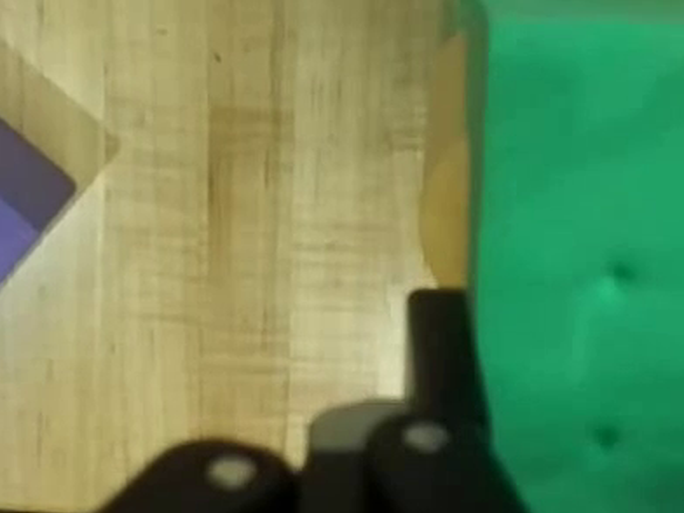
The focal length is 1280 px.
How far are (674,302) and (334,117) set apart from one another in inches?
8.39

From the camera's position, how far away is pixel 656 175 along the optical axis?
141mm

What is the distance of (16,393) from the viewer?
1.272ft

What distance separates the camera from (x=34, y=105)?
13.98 inches

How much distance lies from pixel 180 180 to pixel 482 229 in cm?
22.4

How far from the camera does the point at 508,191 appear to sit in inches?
5.63

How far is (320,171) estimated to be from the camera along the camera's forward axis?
0.36 meters

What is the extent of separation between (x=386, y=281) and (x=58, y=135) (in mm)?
101

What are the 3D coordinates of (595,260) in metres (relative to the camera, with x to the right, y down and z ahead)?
(0.029, 0.000, 0.144)

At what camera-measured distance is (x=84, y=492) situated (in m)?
0.40

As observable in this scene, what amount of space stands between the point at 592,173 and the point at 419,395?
31mm

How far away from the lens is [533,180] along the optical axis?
14.3 cm

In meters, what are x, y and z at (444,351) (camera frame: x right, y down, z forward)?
(0.012, 0.011, 0.146)

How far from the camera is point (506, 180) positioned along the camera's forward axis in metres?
0.14

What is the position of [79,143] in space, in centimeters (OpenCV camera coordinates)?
(-7.3, -3.1, 35.8)

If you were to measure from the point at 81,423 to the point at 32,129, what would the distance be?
3.60 inches

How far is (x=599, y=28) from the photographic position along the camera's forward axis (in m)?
0.14
